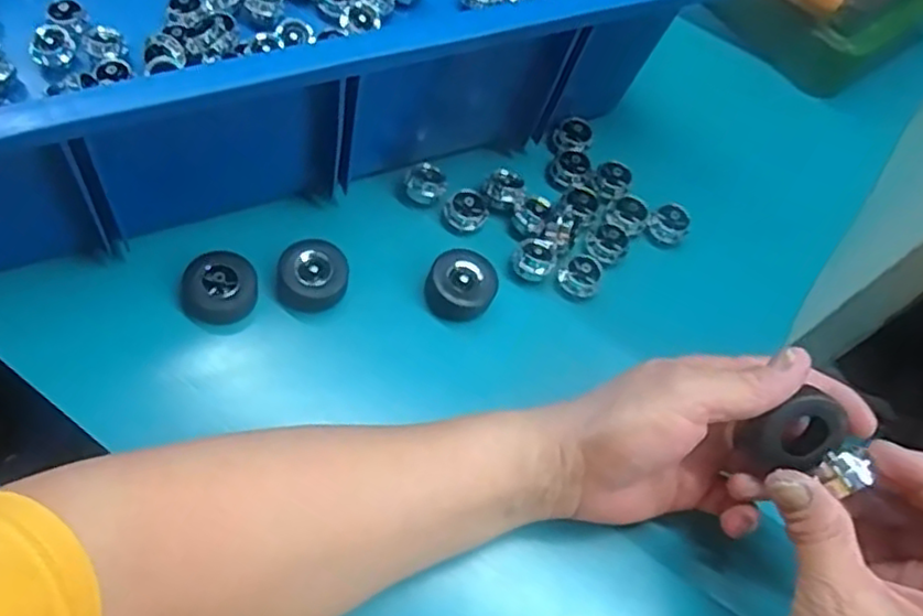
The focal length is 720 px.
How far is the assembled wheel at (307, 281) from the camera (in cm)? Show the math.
Edge pixels: (311, 239), (311, 314)
True size ≈ 4.0 cm
Size in pixels = 314 - 239 = 75 px
Distance from the camera = focal length * true size / size in pixels = 720 * 4.0 / 75 = 38.4 cm
